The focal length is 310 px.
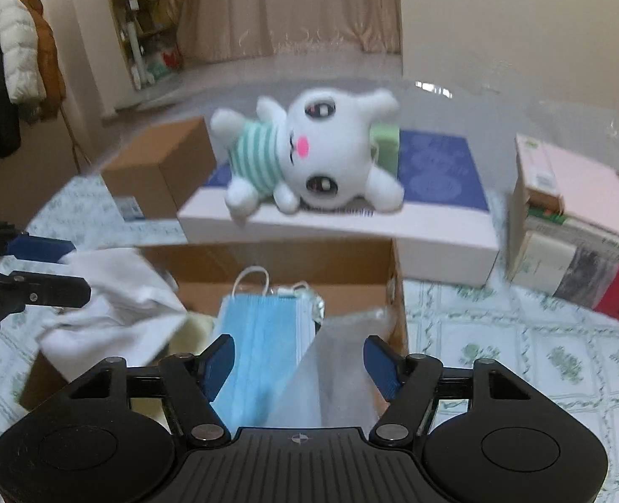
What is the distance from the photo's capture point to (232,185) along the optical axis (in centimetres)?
32.4

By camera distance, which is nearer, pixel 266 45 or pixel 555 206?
pixel 555 206

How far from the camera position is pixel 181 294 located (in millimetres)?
327

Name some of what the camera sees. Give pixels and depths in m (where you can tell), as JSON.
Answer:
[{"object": "translucent white pouch", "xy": [342, 366]}, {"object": "blue face mask", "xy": [262, 333], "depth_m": 0.265}, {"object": "white plush toy", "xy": [313, 160], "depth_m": 0.279}, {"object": "open cardboard box", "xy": [279, 265], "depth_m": 0.309}, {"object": "white cloth", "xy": [119, 312], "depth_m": 0.205}, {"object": "small closed cardboard box", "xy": [161, 164], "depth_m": 0.386}]

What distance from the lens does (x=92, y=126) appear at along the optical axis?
1276 millimetres

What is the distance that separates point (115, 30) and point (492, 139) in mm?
1840

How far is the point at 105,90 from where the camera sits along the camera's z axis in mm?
1247

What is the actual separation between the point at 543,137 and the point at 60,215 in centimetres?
110.3

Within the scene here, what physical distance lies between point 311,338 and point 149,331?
0.133 m

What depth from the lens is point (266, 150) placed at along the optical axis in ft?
0.972

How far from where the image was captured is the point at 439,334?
0.263m

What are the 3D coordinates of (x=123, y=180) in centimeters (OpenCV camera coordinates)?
(-27.5, -10.9, 40.3)

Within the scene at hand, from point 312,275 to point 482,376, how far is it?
0.803ft

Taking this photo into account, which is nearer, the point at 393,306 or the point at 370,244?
the point at 393,306

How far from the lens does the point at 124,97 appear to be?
137.7 centimetres

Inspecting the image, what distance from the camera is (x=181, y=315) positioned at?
0.771 ft

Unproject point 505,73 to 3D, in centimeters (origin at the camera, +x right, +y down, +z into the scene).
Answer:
(67.3, -61.7, 79.4)
